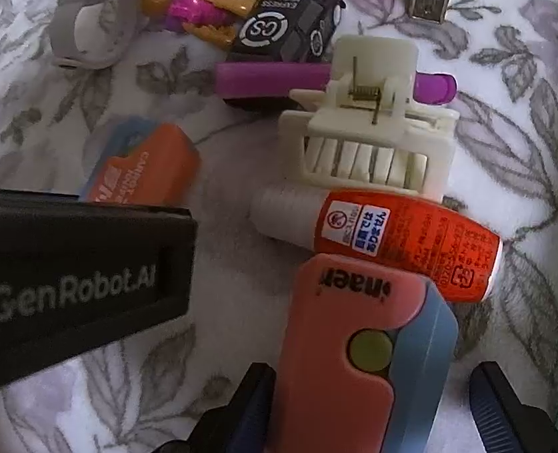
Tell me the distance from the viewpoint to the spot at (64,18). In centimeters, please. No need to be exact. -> 16 centimeters
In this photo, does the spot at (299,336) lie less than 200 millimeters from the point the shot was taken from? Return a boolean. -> true
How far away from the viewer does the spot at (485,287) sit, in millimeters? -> 100 millimeters
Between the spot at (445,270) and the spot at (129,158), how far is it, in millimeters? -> 115 millimeters
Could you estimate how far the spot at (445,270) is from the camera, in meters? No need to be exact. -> 0.10 meters
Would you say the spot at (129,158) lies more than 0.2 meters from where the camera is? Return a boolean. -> false
